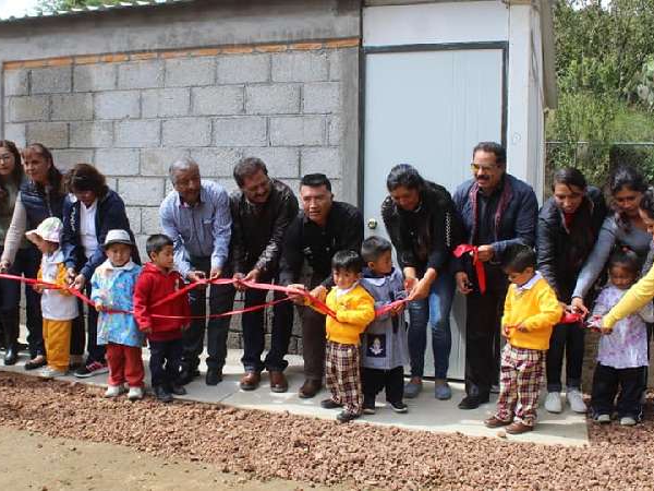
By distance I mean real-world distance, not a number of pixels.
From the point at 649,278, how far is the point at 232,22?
4122 mm

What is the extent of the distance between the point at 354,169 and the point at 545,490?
3.11 metres

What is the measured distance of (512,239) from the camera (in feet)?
16.6

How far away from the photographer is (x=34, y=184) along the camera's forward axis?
598cm

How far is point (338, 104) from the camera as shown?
20.5 ft

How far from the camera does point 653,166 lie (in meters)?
14.7

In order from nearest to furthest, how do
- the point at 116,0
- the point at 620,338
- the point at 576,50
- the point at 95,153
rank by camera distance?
1. the point at 620,338
2. the point at 95,153
3. the point at 116,0
4. the point at 576,50

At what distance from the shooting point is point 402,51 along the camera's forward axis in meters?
5.97

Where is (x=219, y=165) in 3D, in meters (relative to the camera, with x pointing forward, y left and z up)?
(6.74, 0.97, 0.72)

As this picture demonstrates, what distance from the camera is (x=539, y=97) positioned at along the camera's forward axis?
427 inches

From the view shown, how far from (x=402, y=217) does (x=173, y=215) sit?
172 cm

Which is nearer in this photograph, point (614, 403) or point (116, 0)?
point (614, 403)

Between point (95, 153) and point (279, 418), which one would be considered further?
point (95, 153)

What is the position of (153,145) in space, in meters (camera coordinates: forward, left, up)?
(6.96, 1.62, 0.93)

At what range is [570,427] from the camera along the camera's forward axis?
190 inches

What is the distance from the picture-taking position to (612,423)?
490cm

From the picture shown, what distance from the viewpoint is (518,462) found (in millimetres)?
4195

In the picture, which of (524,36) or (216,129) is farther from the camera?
(216,129)

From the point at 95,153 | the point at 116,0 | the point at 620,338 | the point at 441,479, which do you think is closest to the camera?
the point at 441,479

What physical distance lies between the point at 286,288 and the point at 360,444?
120 centimetres

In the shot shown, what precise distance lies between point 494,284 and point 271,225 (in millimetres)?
1659

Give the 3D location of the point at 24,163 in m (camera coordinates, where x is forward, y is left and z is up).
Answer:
(5.87, 2.39, 0.65)

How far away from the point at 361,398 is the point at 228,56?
3.38 metres
